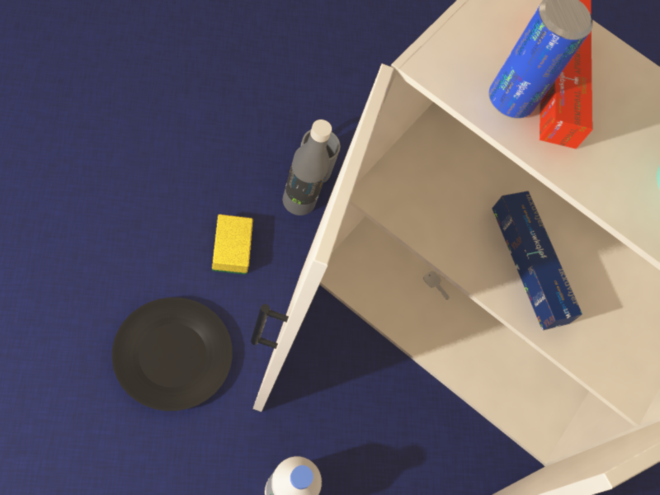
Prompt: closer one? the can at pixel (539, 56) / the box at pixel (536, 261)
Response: can

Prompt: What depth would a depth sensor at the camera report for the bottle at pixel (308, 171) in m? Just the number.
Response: 1.23

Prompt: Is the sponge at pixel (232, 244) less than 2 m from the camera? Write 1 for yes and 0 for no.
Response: 1

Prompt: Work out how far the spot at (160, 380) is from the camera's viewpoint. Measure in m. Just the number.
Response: 1.19

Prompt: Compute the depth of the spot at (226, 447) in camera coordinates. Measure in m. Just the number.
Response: 1.17

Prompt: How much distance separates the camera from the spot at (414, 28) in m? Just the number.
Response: 1.61

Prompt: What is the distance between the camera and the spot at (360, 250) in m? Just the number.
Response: 1.35

